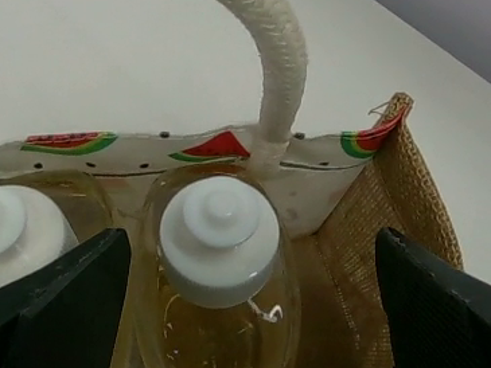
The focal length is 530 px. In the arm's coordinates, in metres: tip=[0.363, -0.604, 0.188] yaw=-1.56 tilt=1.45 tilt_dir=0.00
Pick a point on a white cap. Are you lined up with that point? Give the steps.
White cap: at (219, 242)
Where the gripper would land if lowered vertically: (246, 241)
Error right in the picture ≈ -0.008 m
Error up in the picture ≈ -0.012 m
Picture right, in the arm's axes = (cos(yaw), sin(yaw)) = (cos(-1.56), sin(-1.56)) = (0.011, -1.000)
Picture up, in the arm's axes = (-sin(yaw), cos(yaw)) = (1.000, 0.011)
Move = error right * picture right + error up * picture up = -0.008 * (0.011, -1.000) + (-0.012) * (1.000, 0.011) = (-0.012, 0.008) m
Goal = tip + move = (0.363, -0.604) + (-0.012, 0.008) = (0.351, -0.596) m
Distance to move = sqrt((-0.012)^2 + 0.008^2) = 0.014 m
Lined up (within 0.02 m)? 0.014 < 0.02, so yes
